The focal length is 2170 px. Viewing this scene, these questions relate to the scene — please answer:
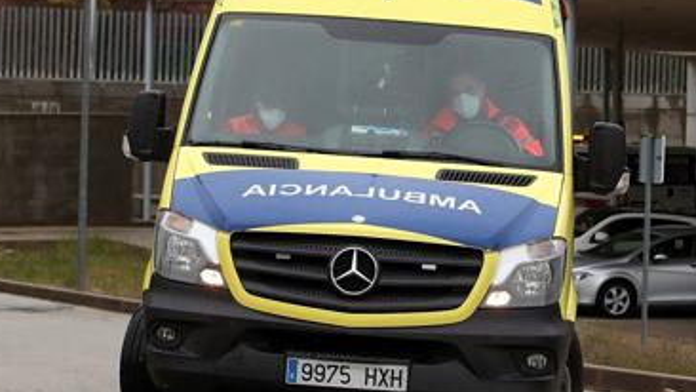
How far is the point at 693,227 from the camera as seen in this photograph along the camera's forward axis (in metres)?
32.6

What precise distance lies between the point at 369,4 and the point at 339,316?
84.3 inches

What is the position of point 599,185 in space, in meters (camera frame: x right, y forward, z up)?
(1.32, 11.30, 0.05)

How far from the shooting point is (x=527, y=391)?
10206 millimetres

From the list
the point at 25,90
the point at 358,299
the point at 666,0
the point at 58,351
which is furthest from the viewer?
the point at 25,90

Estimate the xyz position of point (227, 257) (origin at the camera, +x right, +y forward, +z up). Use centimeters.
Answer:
(-56, 1015, -29)

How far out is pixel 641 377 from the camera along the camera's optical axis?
1699cm

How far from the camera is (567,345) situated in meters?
10.5

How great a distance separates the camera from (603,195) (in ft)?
38.3

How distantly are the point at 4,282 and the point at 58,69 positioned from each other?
2147 centimetres

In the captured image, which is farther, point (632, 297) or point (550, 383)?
point (632, 297)

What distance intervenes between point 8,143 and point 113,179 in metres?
2.46

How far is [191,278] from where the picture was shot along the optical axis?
33.7 feet

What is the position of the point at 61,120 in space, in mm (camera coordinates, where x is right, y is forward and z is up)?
(-5727, 43670, 1506)

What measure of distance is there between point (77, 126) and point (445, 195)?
111 feet

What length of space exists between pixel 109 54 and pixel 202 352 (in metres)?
39.5

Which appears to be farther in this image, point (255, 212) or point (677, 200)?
point (677, 200)

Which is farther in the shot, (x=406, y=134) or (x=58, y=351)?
(x=58, y=351)

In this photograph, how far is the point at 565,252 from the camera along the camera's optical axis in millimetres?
10540

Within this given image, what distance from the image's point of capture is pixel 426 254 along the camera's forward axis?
1008cm

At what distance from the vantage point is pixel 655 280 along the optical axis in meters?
31.6

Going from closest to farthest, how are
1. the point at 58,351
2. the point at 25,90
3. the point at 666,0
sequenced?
the point at 58,351 → the point at 666,0 → the point at 25,90

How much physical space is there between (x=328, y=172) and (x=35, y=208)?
110ft
